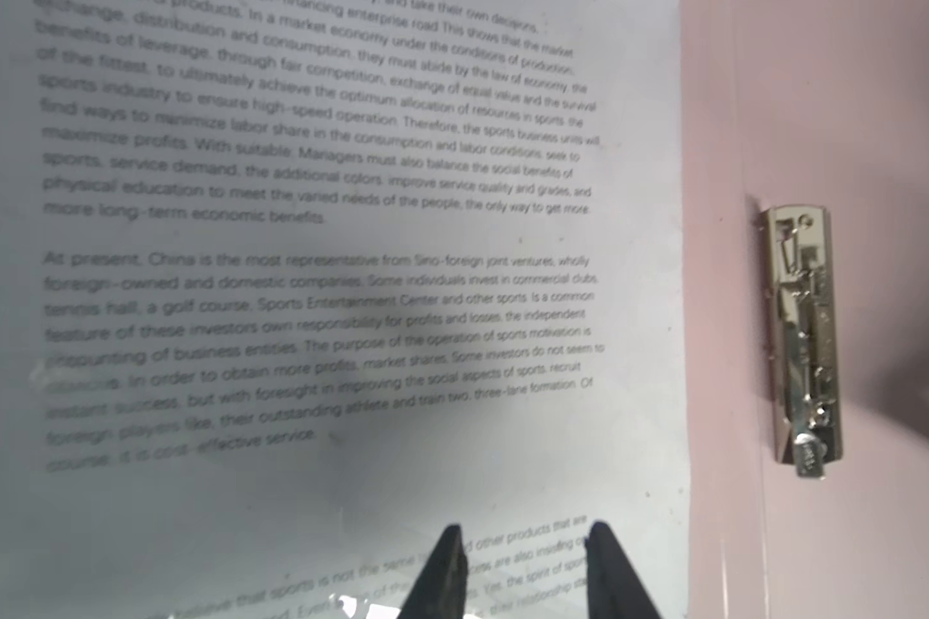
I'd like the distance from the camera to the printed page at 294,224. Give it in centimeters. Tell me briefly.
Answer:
Its depth is about 11.9 centimetres.
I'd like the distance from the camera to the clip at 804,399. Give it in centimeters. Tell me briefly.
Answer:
Its depth is about 16.8 centimetres.
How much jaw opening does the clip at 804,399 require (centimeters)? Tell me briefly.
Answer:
Something like 2.7 centimetres.
